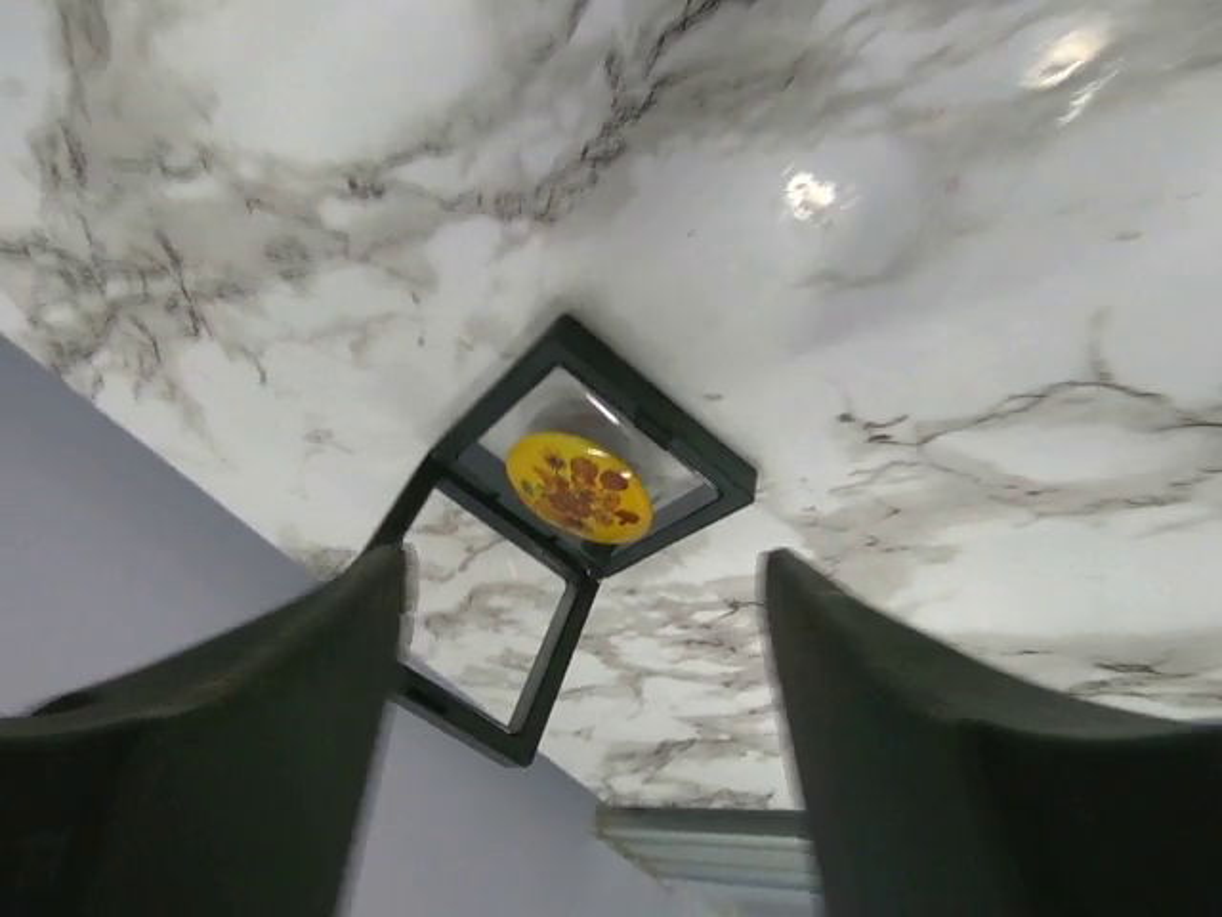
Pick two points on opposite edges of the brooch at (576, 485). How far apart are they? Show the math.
Actual size ~ 4.5 cm
Edges: (508, 451), (651, 523)
Size in pixels = sqrt((651 - 508)**2 + (523 - 451)**2) = 160 px
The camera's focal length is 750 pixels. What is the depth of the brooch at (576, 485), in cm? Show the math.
Depth = focal length * actual size / size in pixels = 750 * 4.5 / 160 = 21.1 cm
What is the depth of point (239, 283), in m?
0.209
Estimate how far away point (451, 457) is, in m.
0.224
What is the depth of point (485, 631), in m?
0.317
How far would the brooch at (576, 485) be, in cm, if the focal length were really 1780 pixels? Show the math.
Depth = focal length * actual size / size in pixels = 1780 * 4.5 / 160 = 50.1 cm
